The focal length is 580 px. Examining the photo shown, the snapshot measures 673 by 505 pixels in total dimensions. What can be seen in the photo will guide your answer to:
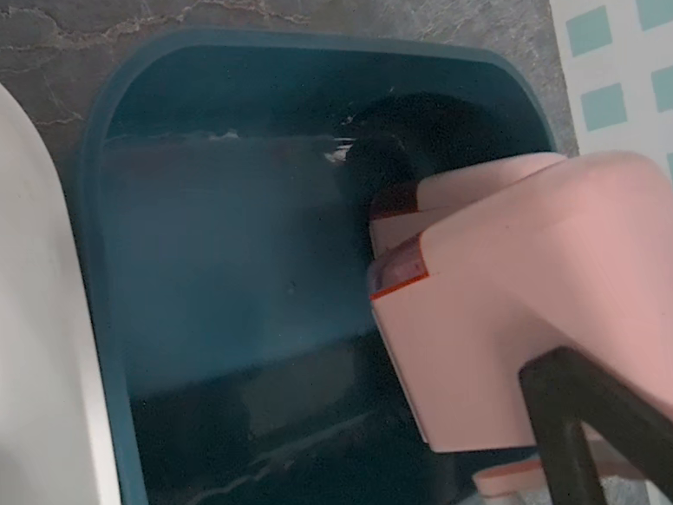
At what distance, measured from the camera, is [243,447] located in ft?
0.79

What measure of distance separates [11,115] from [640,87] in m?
0.52

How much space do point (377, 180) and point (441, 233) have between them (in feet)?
0.39

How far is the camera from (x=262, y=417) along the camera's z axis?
0.25 m

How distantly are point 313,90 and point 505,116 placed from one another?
0.362 ft

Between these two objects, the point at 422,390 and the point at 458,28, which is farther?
the point at 458,28

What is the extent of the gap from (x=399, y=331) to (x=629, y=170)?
0.08 m

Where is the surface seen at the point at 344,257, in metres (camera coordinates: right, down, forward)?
(0.000, 0.002, 0.298)

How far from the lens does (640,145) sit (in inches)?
21.75

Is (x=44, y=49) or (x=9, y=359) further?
(x=44, y=49)

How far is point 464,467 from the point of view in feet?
0.86

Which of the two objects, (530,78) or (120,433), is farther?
(530,78)

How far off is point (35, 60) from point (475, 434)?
19.4 cm

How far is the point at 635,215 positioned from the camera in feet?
0.62

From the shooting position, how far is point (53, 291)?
0.14 meters

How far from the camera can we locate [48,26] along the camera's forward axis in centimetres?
19.6

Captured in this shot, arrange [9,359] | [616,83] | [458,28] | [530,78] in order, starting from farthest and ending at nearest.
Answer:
[616,83] → [530,78] → [458,28] → [9,359]

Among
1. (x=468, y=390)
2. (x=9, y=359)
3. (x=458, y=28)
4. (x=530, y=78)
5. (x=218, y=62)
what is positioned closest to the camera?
(x=9, y=359)

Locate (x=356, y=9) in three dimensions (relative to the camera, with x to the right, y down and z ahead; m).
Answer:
(0.007, -0.123, 0.328)

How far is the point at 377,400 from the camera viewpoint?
0.30 meters

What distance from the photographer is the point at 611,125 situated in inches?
22.12

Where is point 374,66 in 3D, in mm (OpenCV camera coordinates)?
(12, -69, 244)

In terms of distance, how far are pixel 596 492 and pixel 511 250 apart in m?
0.06
